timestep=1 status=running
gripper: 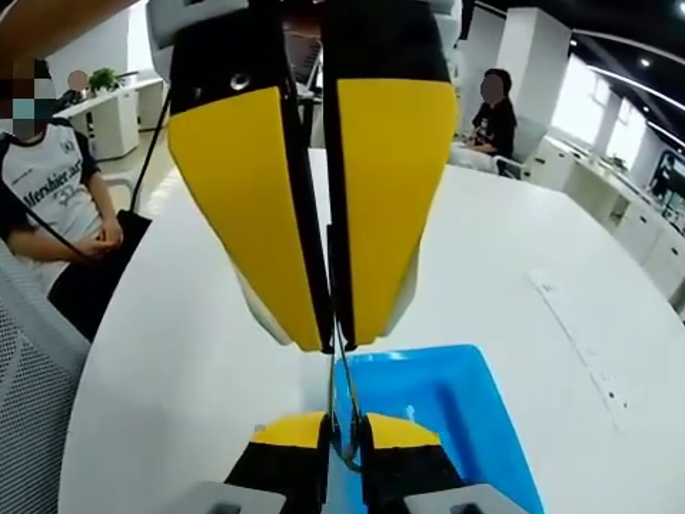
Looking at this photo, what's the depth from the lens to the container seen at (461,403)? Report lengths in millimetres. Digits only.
226
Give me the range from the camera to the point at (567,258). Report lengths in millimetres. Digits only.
486
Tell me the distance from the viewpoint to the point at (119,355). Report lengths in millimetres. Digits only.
218
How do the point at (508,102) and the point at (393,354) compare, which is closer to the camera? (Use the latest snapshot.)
point at (393,354)
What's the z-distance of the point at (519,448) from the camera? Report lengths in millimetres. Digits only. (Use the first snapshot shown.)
151
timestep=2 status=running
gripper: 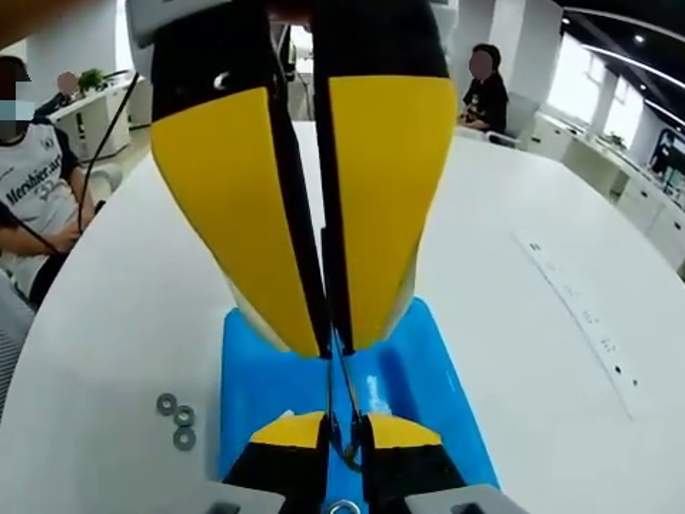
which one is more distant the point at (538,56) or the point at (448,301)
point at (538,56)
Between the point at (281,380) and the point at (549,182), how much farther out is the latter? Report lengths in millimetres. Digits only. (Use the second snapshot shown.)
410
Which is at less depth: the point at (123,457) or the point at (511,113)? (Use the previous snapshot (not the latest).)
point at (123,457)
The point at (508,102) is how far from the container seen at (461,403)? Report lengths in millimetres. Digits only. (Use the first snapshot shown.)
2237
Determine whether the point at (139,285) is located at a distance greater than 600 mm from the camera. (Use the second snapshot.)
no
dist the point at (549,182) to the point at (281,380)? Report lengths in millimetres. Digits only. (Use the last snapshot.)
731
